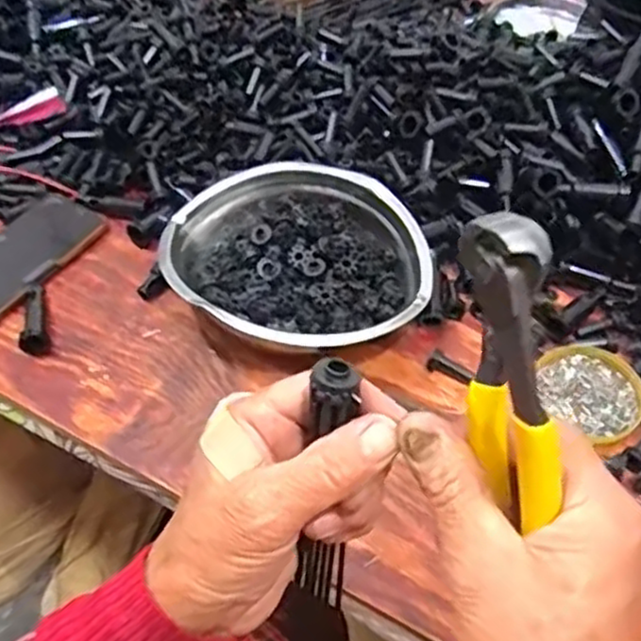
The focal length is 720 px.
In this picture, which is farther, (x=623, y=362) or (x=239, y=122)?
(x=239, y=122)

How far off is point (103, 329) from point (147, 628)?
37.3cm

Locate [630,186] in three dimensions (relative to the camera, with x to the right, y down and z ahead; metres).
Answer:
(0.263, -0.113, 0.618)

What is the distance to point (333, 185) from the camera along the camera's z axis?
0.649m

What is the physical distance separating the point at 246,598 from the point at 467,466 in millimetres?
101

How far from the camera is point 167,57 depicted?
0.747m

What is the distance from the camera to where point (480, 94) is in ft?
2.218

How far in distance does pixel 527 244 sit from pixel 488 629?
12.0 cm

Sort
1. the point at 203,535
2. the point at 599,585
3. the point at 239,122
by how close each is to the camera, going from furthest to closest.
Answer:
1. the point at 239,122
2. the point at 203,535
3. the point at 599,585

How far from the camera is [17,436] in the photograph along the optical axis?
1.073 m

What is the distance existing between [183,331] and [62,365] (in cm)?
10.1

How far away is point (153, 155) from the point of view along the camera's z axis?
27.55 inches

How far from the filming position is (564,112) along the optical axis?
0.677 meters

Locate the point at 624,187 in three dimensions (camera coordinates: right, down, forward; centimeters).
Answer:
(25.9, -11.3, 61.8)

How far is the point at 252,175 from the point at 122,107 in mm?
176

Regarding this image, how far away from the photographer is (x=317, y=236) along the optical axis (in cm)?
62.1

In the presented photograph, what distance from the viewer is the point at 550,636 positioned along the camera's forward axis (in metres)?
0.213

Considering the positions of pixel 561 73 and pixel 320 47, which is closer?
pixel 561 73

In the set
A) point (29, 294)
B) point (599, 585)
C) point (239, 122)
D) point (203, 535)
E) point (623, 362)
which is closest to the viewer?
point (599, 585)

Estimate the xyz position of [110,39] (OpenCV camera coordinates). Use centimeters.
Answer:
(-23.1, -30.8, 81.1)

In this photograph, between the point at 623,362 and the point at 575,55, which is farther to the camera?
the point at 575,55

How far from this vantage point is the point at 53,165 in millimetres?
731
